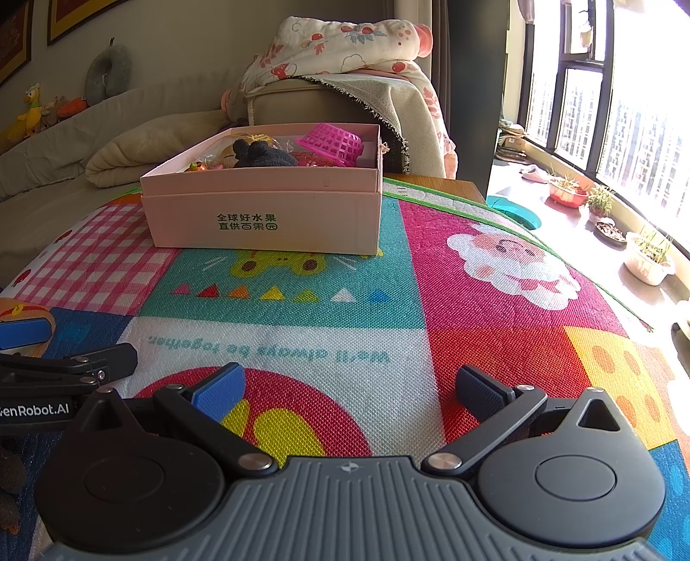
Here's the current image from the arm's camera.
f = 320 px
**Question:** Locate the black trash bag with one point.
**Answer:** not in this picture

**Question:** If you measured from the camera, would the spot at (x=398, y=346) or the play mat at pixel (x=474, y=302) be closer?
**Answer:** the spot at (x=398, y=346)

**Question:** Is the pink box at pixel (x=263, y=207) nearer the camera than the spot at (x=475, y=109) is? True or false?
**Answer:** true

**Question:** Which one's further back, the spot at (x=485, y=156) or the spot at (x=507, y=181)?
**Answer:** the spot at (x=507, y=181)

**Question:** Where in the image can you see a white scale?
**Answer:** not found

